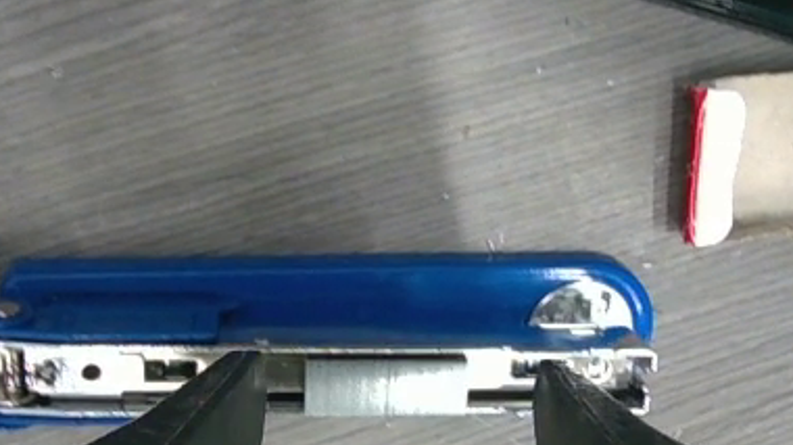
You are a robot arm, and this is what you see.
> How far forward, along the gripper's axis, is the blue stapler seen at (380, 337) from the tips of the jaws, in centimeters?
1.8 centimeters.
